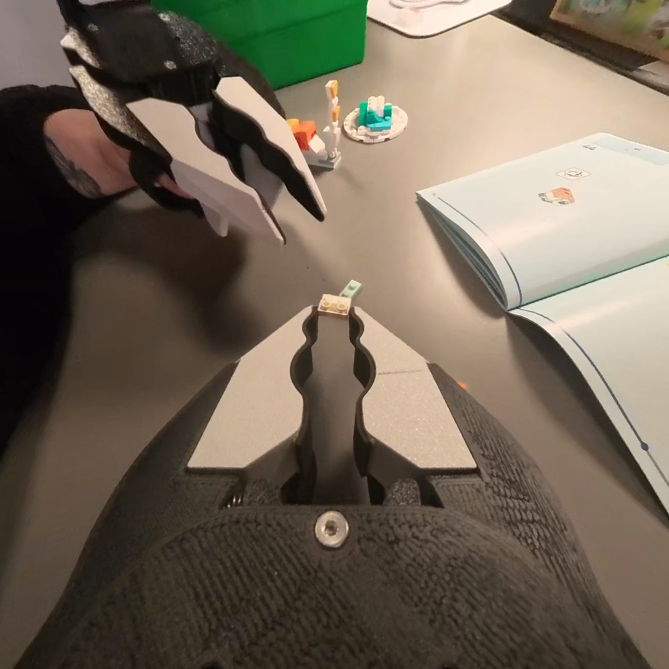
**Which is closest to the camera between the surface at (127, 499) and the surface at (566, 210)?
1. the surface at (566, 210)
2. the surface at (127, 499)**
2.

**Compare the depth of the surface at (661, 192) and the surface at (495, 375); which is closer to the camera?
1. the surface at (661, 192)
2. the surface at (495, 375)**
2.

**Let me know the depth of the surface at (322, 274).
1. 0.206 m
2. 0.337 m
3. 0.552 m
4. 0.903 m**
1.

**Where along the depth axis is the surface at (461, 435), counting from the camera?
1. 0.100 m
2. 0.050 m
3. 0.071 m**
3.

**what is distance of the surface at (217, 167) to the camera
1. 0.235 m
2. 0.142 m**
2.

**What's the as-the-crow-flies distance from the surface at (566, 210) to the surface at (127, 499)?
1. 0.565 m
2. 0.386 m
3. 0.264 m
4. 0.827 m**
3.

